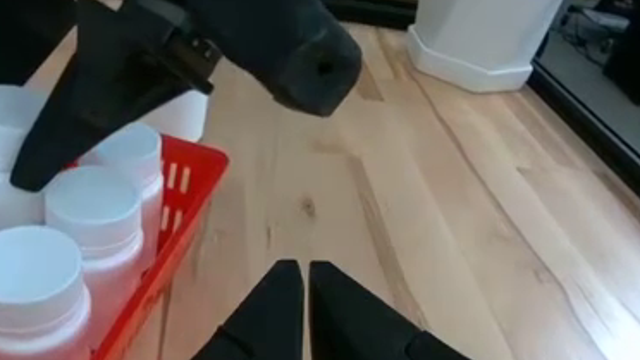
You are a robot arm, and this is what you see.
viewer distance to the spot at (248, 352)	7 cm
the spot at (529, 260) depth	36 cm
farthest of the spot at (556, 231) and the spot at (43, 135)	the spot at (556, 231)
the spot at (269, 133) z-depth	42 cm
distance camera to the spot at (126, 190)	21 cm
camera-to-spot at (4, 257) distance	17 cm
